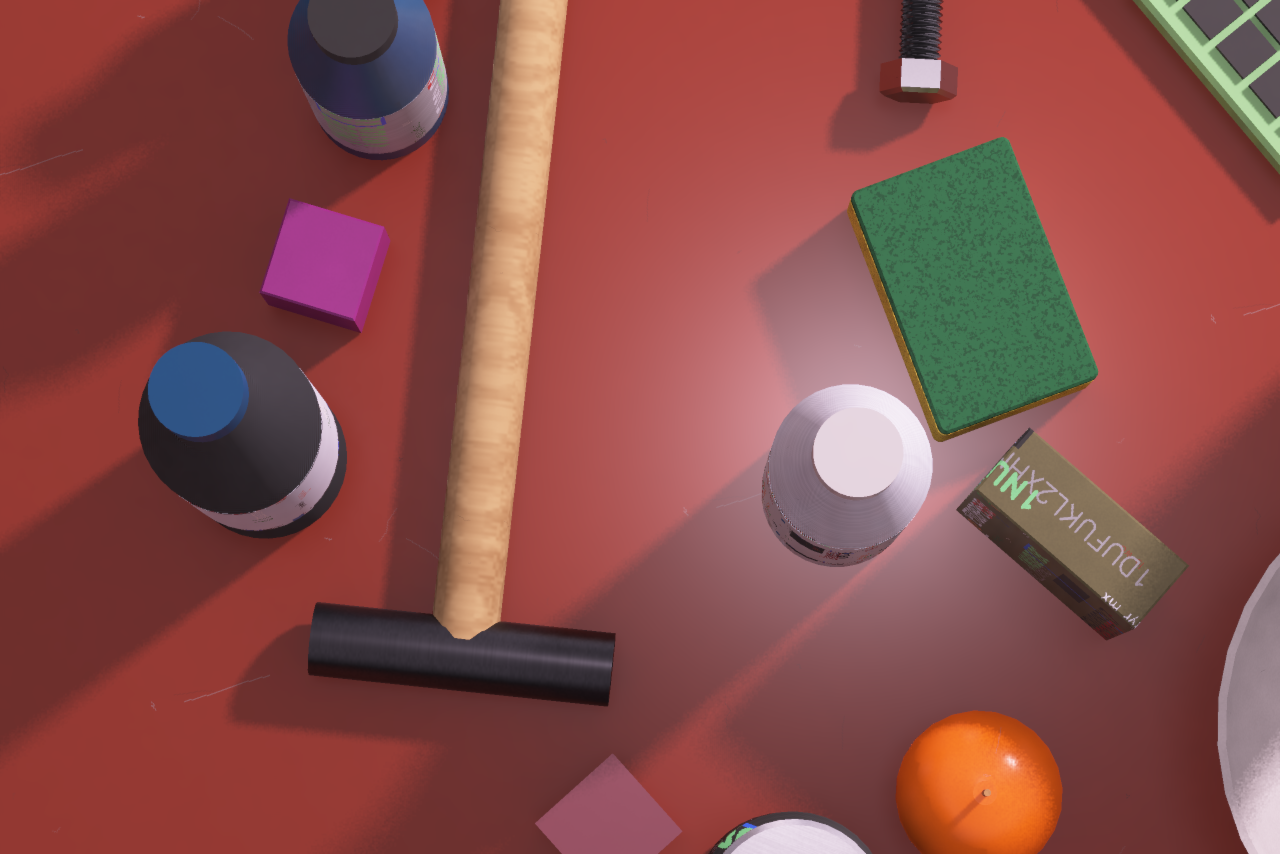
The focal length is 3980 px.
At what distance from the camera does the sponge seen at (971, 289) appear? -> approximately 4.7 feet
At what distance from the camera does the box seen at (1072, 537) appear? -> approximately 4.5 feet
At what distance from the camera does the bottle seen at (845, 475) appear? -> approximately 4.3 feet
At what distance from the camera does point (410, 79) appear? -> approximately 4.5 feet
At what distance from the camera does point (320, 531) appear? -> approximately 4.8 feet
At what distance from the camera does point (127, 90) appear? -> approximately 4.9 feet
